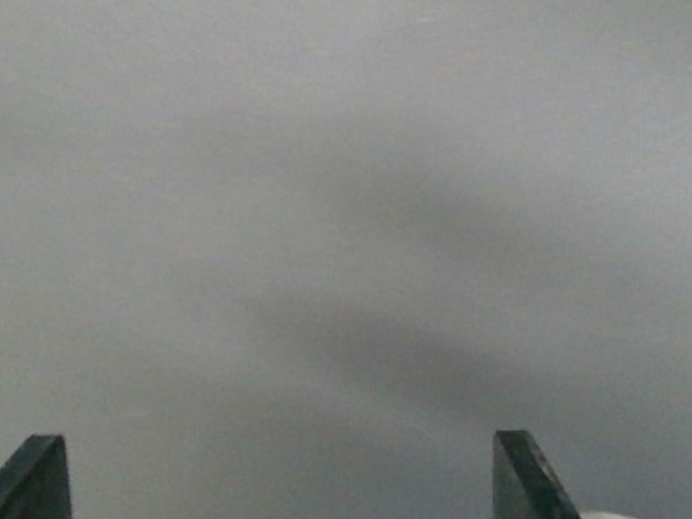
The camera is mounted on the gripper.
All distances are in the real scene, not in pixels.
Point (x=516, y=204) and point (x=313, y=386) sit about 16.3 cm from each other.
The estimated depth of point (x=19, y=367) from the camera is 44.3 cm.
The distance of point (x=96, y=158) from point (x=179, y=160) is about 4.6 cm.
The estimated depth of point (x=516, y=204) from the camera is 41.1 cm.
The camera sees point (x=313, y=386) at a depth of 45.0 cm.
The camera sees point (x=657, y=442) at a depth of 46.9 cm.
